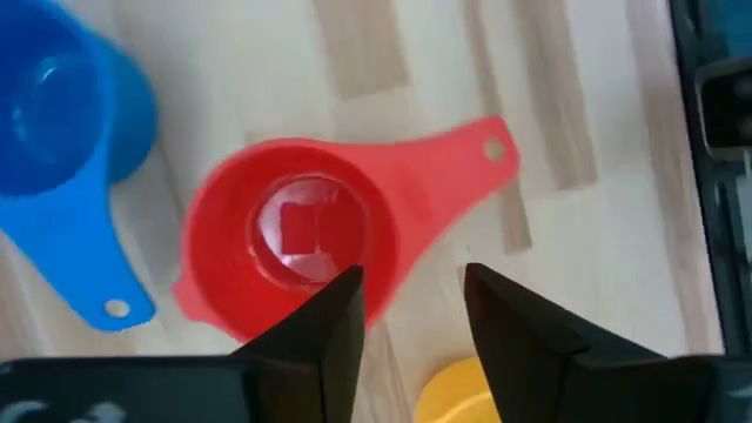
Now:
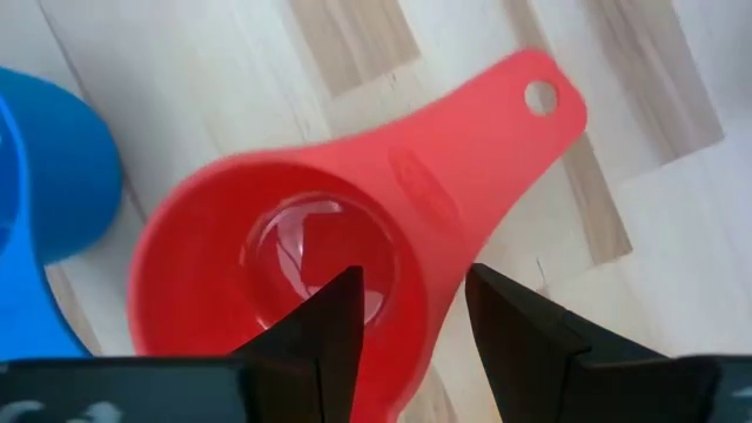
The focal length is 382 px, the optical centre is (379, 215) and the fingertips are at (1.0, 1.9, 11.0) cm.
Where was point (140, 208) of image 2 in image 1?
[164, 156]
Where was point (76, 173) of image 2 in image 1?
[133, 123]
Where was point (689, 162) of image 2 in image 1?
[576, 192]
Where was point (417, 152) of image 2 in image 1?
[414, 168]
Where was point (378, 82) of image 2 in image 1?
[377, 96]
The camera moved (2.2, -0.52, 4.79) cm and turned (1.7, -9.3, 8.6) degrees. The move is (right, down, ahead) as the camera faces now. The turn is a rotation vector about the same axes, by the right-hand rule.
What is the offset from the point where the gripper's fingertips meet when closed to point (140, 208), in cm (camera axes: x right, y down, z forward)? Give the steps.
Same point in image 1: (164, 156)
Lens distortion: small
Without the rotation = (164, 156) rotated by (-1.7, 9.3, -8.6) degrees = (235, 197)
Parallax in x = 235 − 140 = 95 px
Pixels from centre = 235 − 379 = -144 px
Depth = (focal length × move right − pixels from centre × move ahead) / parallax = (382 × 2.2 − (-144) × 4.79) / 95 = (840.4 − (-689.76)) / 95 = 1530.16 / 95 = 16.1 cm
Right of the camera = (x − centre x) × depth / focal length = (140 − 379) × 16.1 / 382 = -10.1 cm
Down from the camera = (y − centre y) × depth / focal length = (208 − 215) × 16.1 / 382 = -0.3 cm
Offset = (right, down, depth) − fingertips = (-10.1, -0.3, 16.1) − (1.0, 1.9, 11.0) = (-11.1, -2.2, 5.1) cm
If I closed now, would that point be between the fingertips? no
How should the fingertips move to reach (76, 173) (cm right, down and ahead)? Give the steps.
Same point in image 1: (133, 123)
Lens distortion: small
Without the rotation = (133, 123) rotated by (-1.7, 9.3, -8.6) degrees = (205, 172)
Parallax in x = 205 − 76 = 129 px
Pixels from centre = 205 − 379 = -174 px
Depth = (focal length × move right − pixels from centre × move ahead) / parallax = (382 × 2.2 − (-174) × 4.79) / 129 = (840.4 − (-833.46)) / 129 = 1673.86 / 129 = 13.0 cm
Right of the camera ≈ -10.5 cm
Down from the camera ≈ -1.5 cm
Offset = (right, down, depth) − fingertips = (-10.5, -1.5, 13.0) − (1.0, 1.9, 11.0) = (-11.5, -3.4, 2.0) cm
If I closed now, would that point be between the fingertips? no
